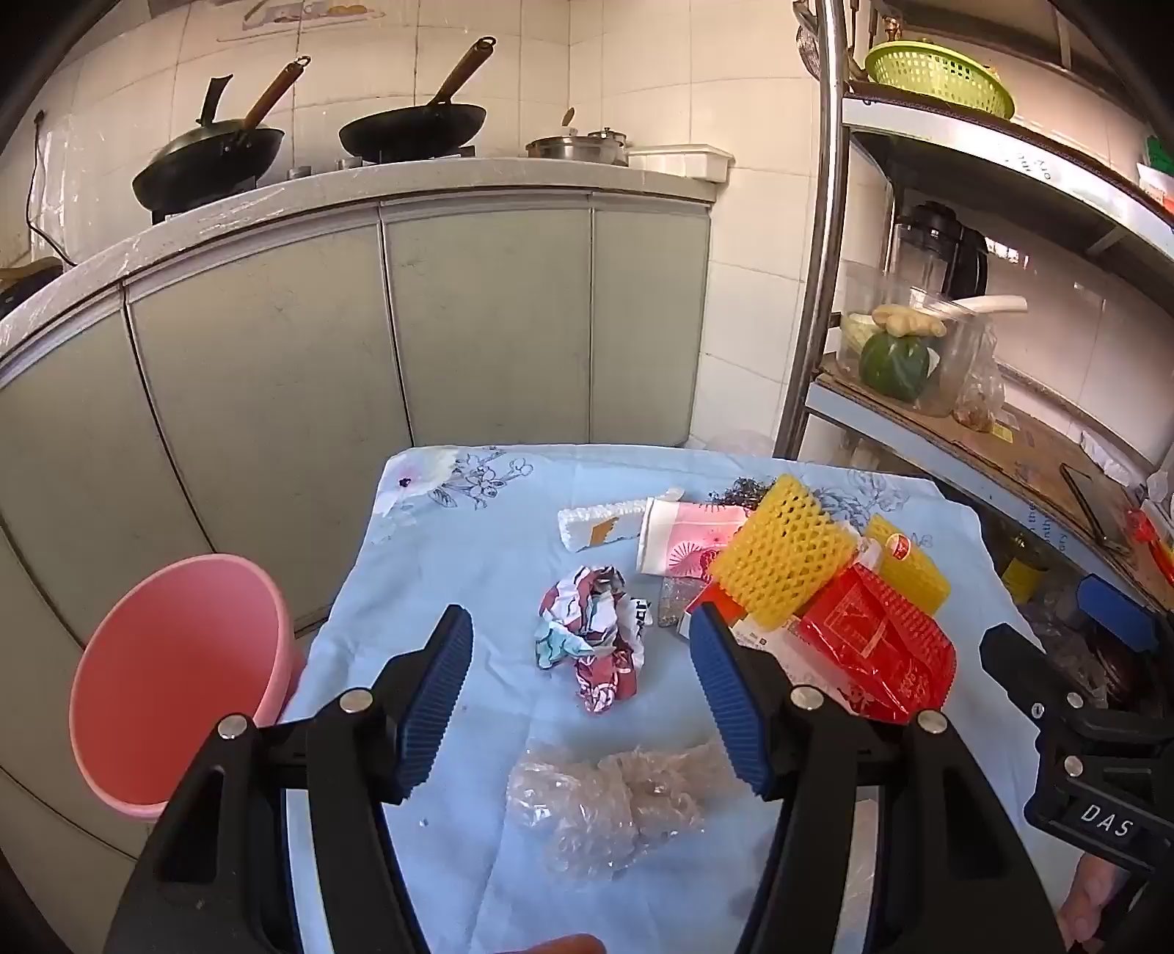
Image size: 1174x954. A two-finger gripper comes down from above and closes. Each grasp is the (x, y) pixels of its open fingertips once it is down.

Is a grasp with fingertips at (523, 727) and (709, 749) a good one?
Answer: No

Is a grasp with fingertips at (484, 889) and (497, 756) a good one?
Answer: No

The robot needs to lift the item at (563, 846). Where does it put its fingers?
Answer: [[602, 889], [610, 751]]

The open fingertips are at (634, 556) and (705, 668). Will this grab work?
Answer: No

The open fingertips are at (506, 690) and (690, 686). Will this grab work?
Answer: No

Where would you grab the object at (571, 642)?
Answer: [[512, 665], [661, 619]]

